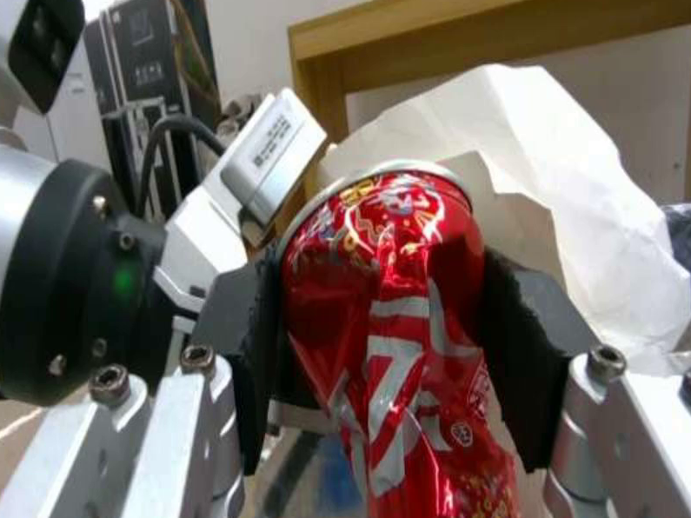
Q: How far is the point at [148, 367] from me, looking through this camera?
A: 16.2cm.
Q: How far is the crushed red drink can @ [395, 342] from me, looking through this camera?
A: 10.0cm.
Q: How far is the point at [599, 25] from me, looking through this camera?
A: 147.5cm.
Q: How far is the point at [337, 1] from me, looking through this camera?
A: 210.6cm.
